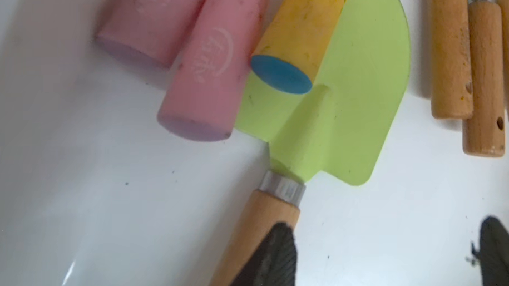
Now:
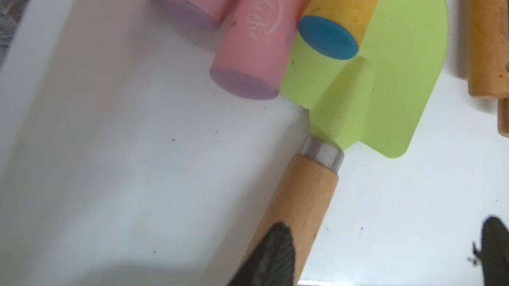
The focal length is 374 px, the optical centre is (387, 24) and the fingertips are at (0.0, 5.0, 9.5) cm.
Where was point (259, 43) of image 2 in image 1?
[207, 86]
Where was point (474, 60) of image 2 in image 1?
[436, 82]
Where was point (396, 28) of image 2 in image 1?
[357, 54]
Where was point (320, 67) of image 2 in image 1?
[278, 100]
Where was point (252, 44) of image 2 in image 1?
[200, 88]
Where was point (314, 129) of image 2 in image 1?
[273, 163]
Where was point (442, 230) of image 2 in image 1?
[418, 248]
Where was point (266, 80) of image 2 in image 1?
[215, 124]
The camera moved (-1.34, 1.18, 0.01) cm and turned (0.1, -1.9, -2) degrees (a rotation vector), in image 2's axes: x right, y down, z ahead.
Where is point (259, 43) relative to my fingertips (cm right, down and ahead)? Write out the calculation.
Match in image 1: (207, 86)
Lens distortion: small
With the camera's turn undone = (207, 86) rotated by (-0.1, 1.9, 2) degrees = (220, 80)
Disparity in x = 220 - 259 = -39 px
Pixels from centre = 220 - 387 = -167 px
Depth = (focal length * move right - pixels from centre * move ahead) / disparity = (374 * (-1.34) - (-167) * 0.01) / (-39) = (-501.16 - (-1.67)) / (-39) = -499.49 / (-39) = 12.8 cm
Right of the camera = (x - centre x) * depth / focal length = (259 - 387) * 12.8 / 374 = -4.4 cm
Down from the camera = (y - centre y) * depth / focal length = (43 - 24) * 12.8 / 374 = 0.7 cm
Offset = (right, down, depth) - fingertips = (-4.4, 0.7, 12.8) - (0.0, 5.0, 9.5) = (-4.4, -4.3, 3.3) cm
Is that point where the fingertips would close? no
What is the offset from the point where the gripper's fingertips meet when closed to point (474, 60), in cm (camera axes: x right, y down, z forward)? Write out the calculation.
Match in image 1: (436, 82)
Lens distortion: small
With the camera's turn undone = (436, 82) rotated by (-0.1, 1.9, 2) degrees = (447, 85)
Disparity in x = 447 - 474 = -27 px
Pixels from centre = 447 - 387 = 60 px
Depth = (focal length * move right - pixels from centre * move ahead) / disparity = (374 * (-1.34) - 60 * 0.01) / (-27) = (-501.16 - 0.6) / (-27) = -501.76 / (-27) = 18.6 cm
Right of the camera = (x - centre x) * depth / focal length = (474 - 387) * 18.6 / 374 = 4.3 cm
Down from the camera = (y - centre y) * depth / focal length = (60 - 24) * 18.6 / 374 = 1.8 cm
Offset = (right, down, depth) - fingertips = (4.3, 1.8, 18.6) - (0.0, 5.0, 9.5) = (4.3, -3.2, 9.1) cm
Is that point where the fingertips would close? no
